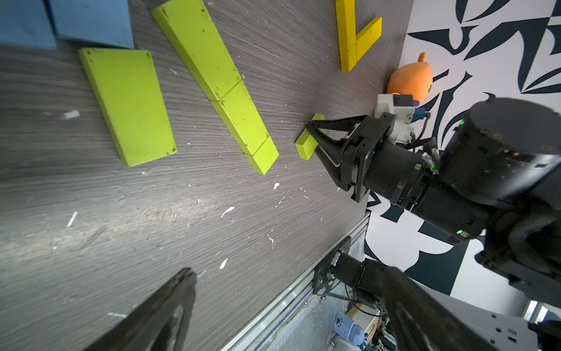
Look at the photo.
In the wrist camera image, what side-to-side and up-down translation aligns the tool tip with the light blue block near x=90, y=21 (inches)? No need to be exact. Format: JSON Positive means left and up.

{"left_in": 4, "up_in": 4}

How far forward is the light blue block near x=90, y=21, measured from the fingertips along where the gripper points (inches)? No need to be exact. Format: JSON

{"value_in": 2}

